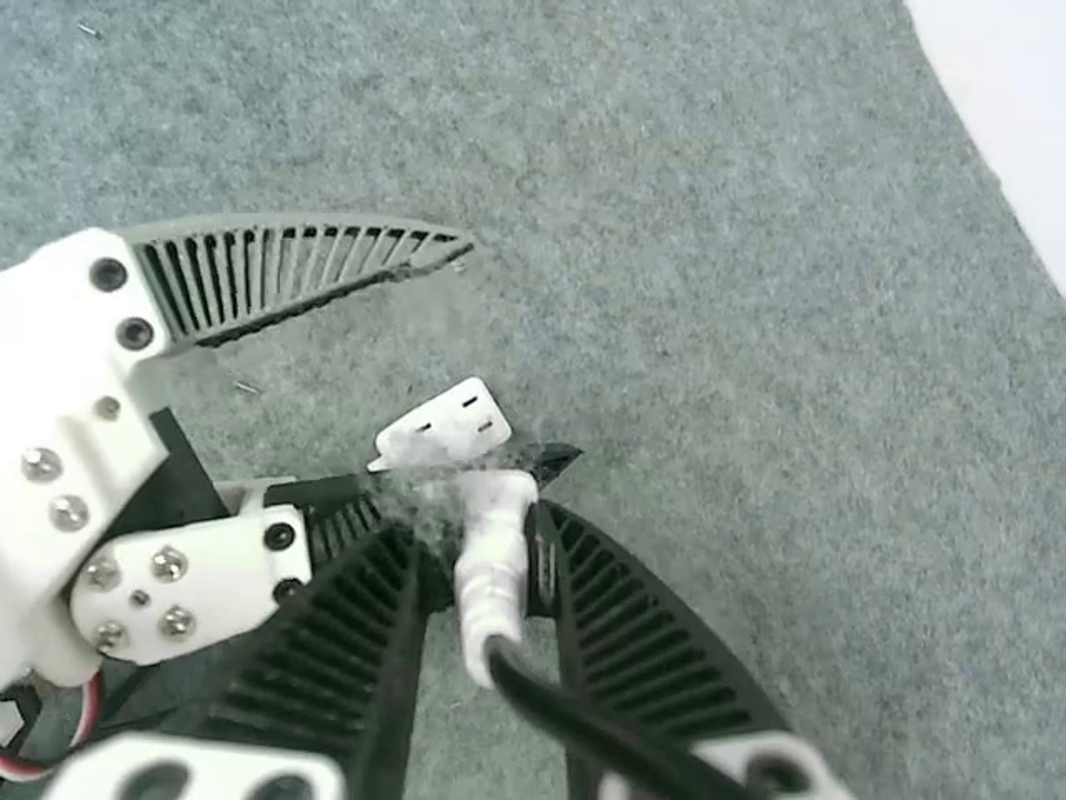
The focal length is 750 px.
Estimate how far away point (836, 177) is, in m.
0.36
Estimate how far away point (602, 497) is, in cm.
32.5
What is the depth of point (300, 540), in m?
0.15
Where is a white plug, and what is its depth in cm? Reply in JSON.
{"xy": [497, 495], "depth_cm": 13.3}
